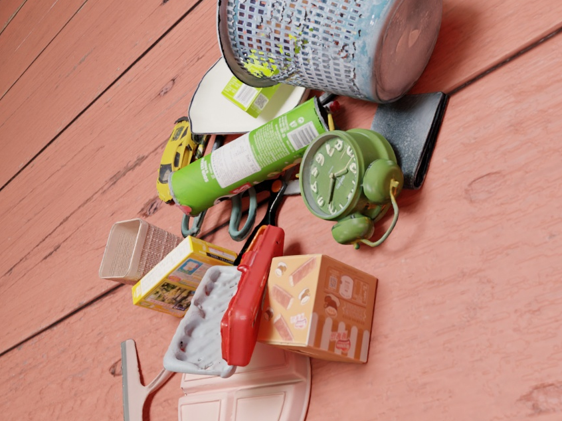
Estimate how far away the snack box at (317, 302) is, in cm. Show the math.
Endpoints: (264, 297), (373, 316)
Real size ≈ 11.8 cm
Size in pixels = √((373 - 264)² + (316 - 297)²) = 111 px
Focal length ≈ 610 px
Depth = focal length × real size / size in pixels = 610 × 11.8 / 111 = 64.8 cm
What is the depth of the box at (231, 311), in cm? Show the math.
Endpoints: (268, 225), (200, 374)
Real size ≈ 19.1 cm
Size in pixels = √((268 - 200)² + (374 - 225)²) = 164 px
Depth = focal length × real size / size in pixels = 610 × 19.1 / 164 = 71.0 cm
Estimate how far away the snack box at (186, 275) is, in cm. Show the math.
Endpoints: (133, 302), (236, 253)
Real size ≈ 16.2 cm
Size in pixels = √((236 - 133)² + (302 - 253)²) = 114 px
Depth = focal length × real size / size in pixels = 610 × 16.2 / 114 = 86.7 cm
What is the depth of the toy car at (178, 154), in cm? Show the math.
Endpoints: (190, 122), (158, 197)
Real size ≈ 14.1 cm
Size in pixels = √((190 - 158)² + (197 - 122)²) = 82 px
Depth = focal length × real size / size in pixels = 610 × 14.1 / 82 = 104.9 cm
